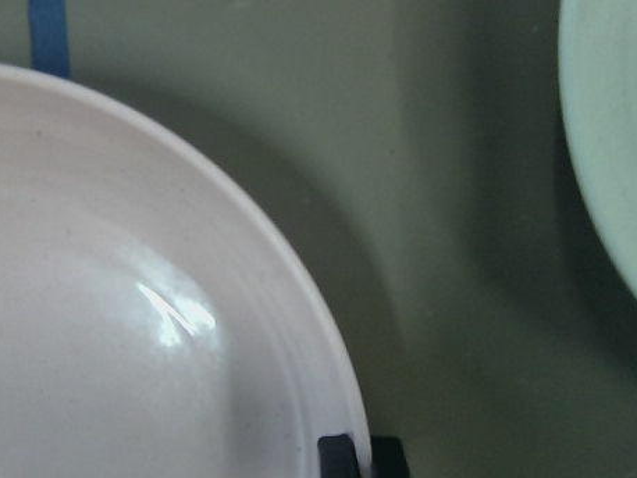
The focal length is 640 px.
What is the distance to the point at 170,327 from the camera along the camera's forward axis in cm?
17.6

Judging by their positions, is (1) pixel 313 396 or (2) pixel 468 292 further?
(2) pixel 468 292

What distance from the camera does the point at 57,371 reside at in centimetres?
17.6

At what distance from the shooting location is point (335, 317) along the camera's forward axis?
0.193 m

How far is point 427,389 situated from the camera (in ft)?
0.630

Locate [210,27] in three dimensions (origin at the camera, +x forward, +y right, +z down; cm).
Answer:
(18.3, -3.1, -6.0)

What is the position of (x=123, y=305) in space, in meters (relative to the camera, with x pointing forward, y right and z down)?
(0.174, -0.053, 0.018)

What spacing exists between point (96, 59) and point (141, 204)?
5.2 cm

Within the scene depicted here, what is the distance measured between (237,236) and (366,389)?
67 millimetres

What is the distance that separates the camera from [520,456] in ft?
0.631

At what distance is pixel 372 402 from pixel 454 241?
55 millimetres

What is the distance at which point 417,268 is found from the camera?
0.617 ft

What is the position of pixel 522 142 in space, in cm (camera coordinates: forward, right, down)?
(18.4, 5.8, -2.8)

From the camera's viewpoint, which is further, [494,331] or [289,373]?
[494,331]

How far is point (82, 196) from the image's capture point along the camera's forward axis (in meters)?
0.169

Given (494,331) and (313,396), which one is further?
(494,331)

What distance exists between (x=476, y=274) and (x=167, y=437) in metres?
0.099

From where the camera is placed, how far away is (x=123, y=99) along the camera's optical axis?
188 mm

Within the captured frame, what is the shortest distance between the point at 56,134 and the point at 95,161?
1.1cm

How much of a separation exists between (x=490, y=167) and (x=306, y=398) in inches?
3.26

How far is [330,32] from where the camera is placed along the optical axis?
18.1 cm
